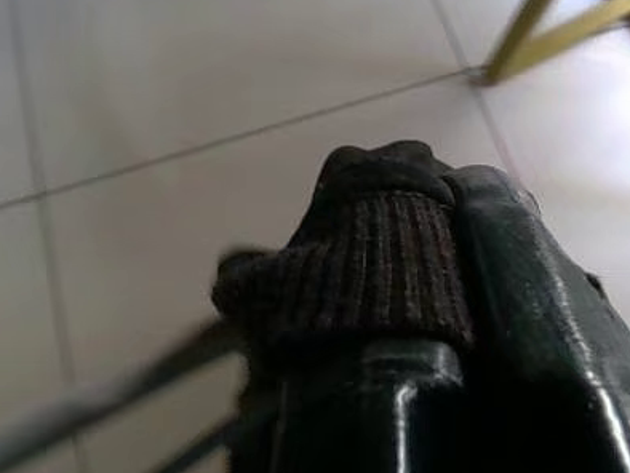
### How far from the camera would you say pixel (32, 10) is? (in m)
0.874 meters

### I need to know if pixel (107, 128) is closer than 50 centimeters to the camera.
No

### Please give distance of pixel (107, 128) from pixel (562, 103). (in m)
0.586 meters

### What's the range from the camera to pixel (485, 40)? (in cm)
81.8 centimeters

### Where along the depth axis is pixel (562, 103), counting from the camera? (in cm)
79.3 centimeters

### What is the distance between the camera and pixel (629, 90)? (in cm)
79.6 centimeters

